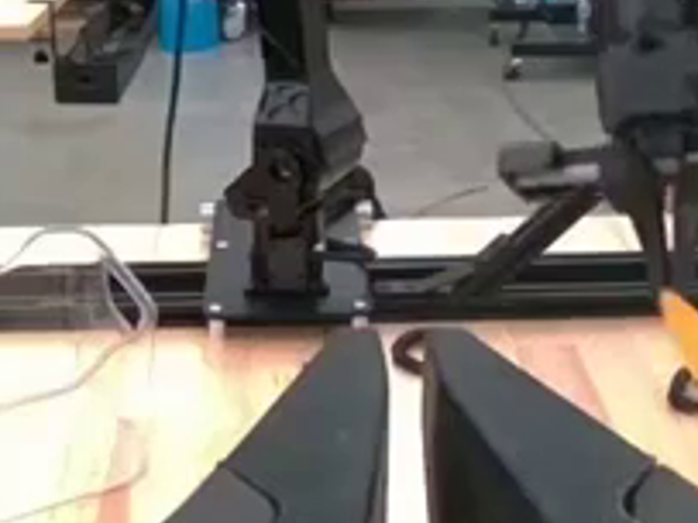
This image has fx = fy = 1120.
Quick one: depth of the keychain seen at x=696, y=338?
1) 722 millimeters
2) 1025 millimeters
1)
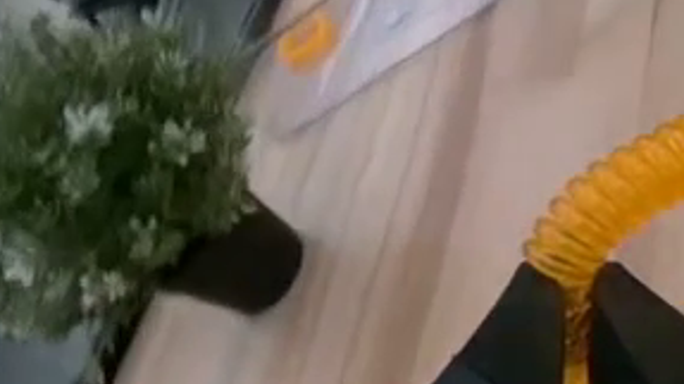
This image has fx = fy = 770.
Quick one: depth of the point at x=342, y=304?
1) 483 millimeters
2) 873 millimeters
1)
